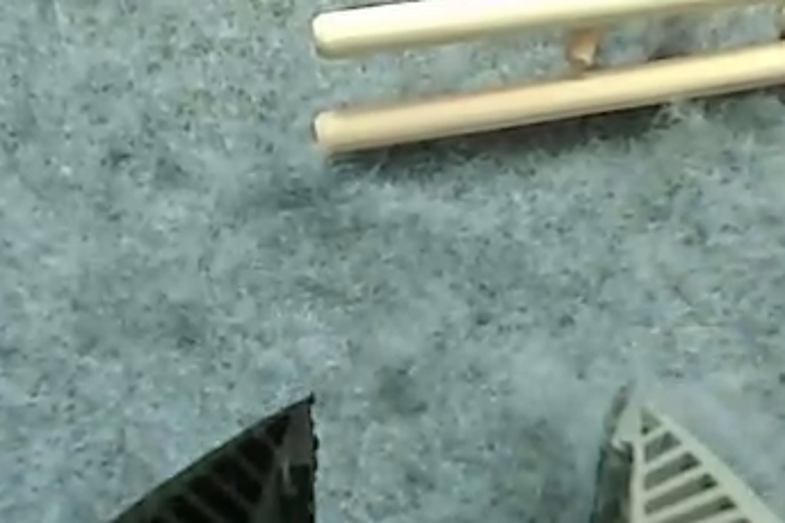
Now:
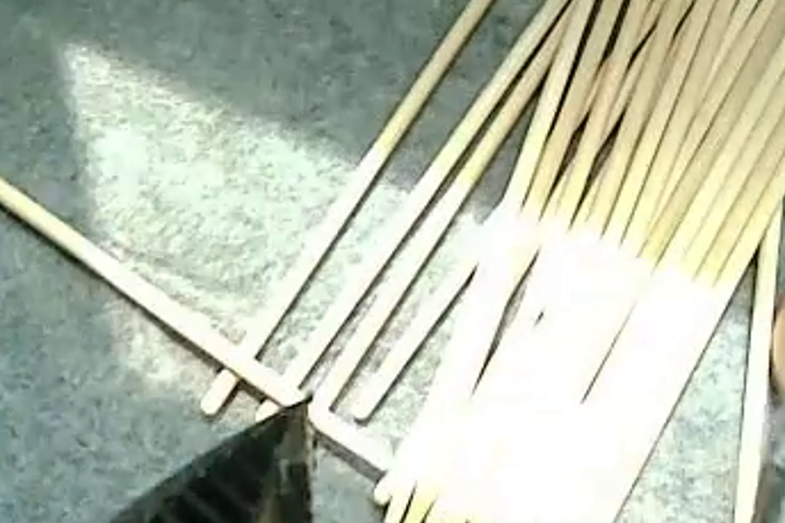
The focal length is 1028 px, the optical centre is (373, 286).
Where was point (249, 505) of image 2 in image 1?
on the gripper
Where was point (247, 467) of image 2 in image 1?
on the gripper
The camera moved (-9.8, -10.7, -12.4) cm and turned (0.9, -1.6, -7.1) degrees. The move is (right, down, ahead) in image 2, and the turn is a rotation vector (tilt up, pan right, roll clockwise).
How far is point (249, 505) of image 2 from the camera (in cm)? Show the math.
In image 1: it moves with the camera, so can't triangulate
Depth by eye: about 11.8 cm
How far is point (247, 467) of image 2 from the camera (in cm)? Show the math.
In image 1: it moves with the camera, so can't triangulate
Depth by eye: about 12.4 cm
